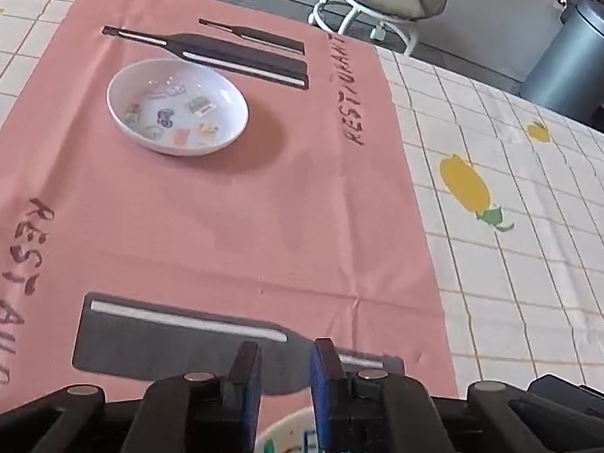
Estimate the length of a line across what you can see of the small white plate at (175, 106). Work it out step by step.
Physical size ~ 9.7 cm
Opposite edges: (108, 88), (245, 127)
Size in the image = sqrt((245 - 108)**2 + (127 - 88)**2) = 142 px
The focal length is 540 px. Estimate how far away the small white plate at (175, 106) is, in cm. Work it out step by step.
Distance from the camera = focal length * physical size / size in the image = 540 * 9.7 / 142 = 36.9 cm
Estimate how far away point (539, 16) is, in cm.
144.5
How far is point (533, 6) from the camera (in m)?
1.42
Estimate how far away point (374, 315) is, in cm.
30.5
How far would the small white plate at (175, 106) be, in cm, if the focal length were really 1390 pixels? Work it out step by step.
Distance from the camera = focal length * physical size / size in the image = 1390 * 9.7 / 142 = 95.0 cm
